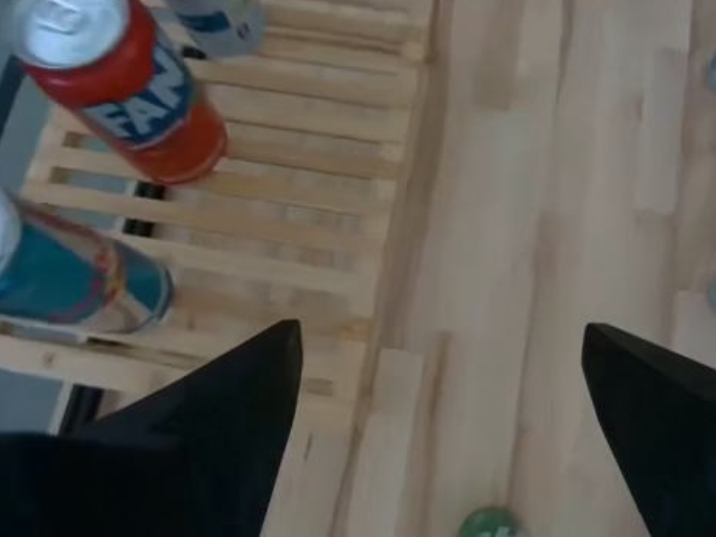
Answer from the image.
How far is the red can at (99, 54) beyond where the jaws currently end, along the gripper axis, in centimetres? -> 14.4
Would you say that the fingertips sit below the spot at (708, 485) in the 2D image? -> no
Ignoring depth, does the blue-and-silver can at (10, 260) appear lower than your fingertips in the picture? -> no
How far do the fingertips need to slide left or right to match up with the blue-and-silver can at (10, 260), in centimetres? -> 16.3 to the left
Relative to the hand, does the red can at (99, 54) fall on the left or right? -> left
